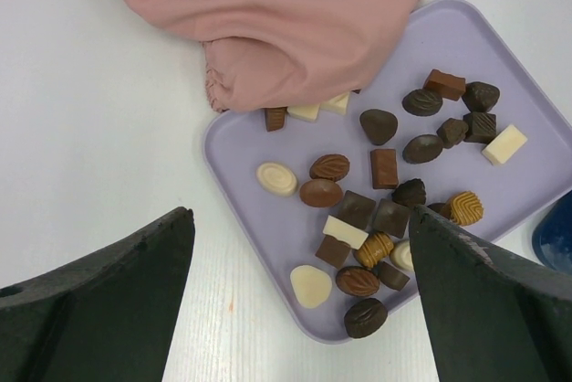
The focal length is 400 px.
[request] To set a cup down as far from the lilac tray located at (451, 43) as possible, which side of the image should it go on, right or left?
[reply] left
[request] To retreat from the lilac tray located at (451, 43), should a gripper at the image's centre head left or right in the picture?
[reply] left
